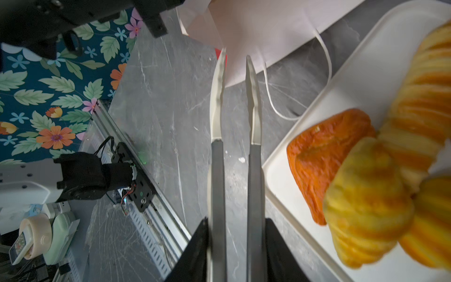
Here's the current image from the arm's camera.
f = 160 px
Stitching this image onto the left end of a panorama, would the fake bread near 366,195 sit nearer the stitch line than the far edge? Yes.
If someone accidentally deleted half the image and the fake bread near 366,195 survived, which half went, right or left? Left.
